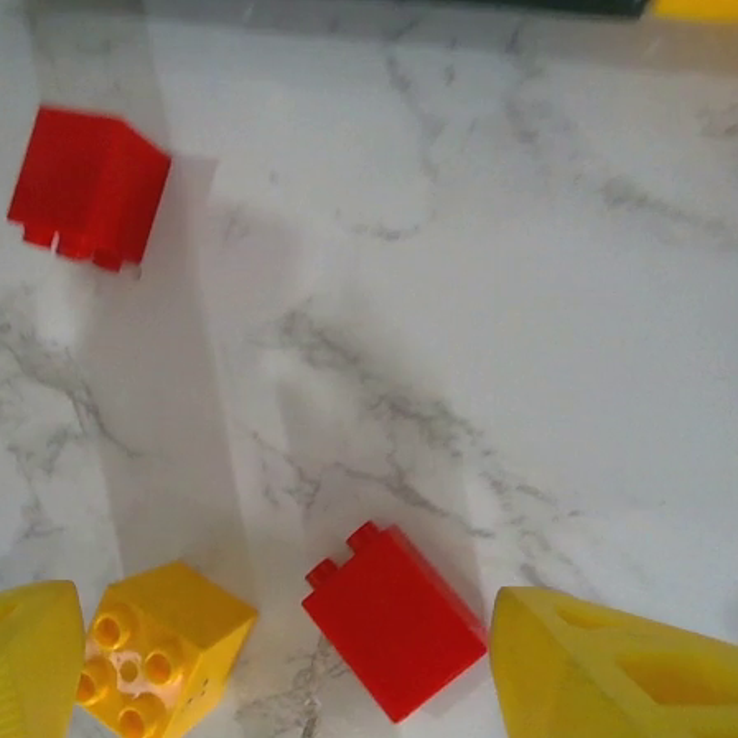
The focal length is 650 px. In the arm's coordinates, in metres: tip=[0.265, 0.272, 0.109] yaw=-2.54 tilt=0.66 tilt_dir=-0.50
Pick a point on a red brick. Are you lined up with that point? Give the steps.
Red brick: at (89, 186)
Going straight down, the gripper lands at: (391, 551)
Error right in the picture ≈ -0.083 m
Error up in the picture ≈ 0.103 m
Picture right, in the arm's axes = (cos(yaw), sin(yaw)) = (cos(-2.54), sin(-2.54)) = (-0.824, -0.566)
Picture up, in the arm's axes = (-sin(yaw), cos(yaw)) = (0.566, -0.824)
Move = error right × picture right + error up × picture up = -0.083 × (-0.824, -0.566) + 0.103 × (0.566, -0.824) = (0.127, -0.038) m
Goal = tip + move = (0.265, 0.272) + (0.127, -0.038) = (0.392, 0.234) m
Distance to move = √(0.127² + (-0.038)²) = 0.133 m
Lined up (within 0.02 m)? 0.133 ≥ 0.02, so no
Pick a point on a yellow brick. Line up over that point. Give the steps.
Yellow brick: at (165, 651)
Going straight down, the gripper lands at: (391, 551)
Error right in the picture ≈ -0.051 m
Error up in the picture ≈ -0.023 m
Picture right, in the arm's axes = (cos(yaw), sin(yaw)) = (cos(-2.54), sin(-2.54)) = (-0.824, -0.566)
Picture up, in the arm's axes = (-sin(yaw), cos(yaw)) = (0.566, -0.824)
Move = error right × picture right + error up × picture up = -0.051 × (-0.824, -0.566) + (-0.023) × (0.566, -0.824) = (0.029, 0.048) m
Goal = tip + move = (0.265, 0.272) + (0.029, 0.048) = (0.294, 0.320) m
Distance to move = √(0.029² + 0.048²) = 0.056 m
Lined up before moving (within 0.02 m)? 0.056 ≥ 0.02, so no
